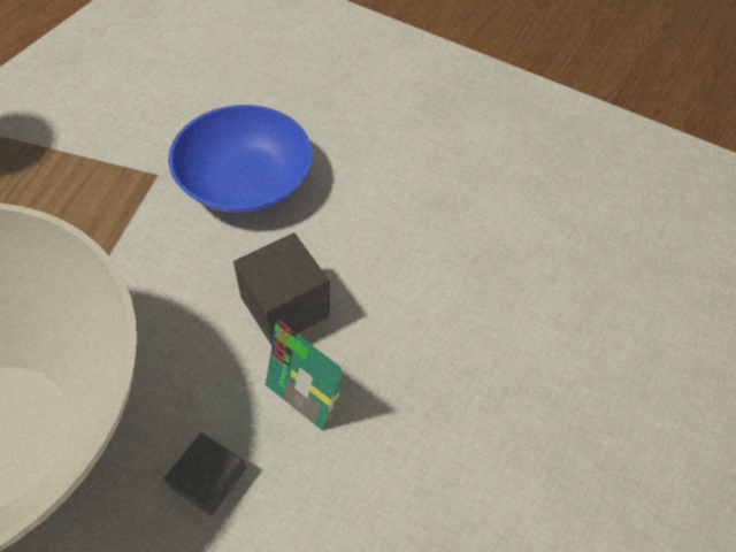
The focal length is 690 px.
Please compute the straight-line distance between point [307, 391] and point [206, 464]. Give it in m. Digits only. 0.07
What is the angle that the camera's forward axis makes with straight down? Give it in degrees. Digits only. 34
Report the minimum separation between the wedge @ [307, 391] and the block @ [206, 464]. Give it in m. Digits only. 0.05
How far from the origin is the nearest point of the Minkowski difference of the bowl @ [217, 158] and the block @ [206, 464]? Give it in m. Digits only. 0.16
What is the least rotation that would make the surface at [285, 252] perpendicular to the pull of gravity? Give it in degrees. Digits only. 0
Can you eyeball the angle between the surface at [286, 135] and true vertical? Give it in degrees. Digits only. 35
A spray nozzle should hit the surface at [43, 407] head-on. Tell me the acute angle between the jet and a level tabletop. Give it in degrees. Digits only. 90
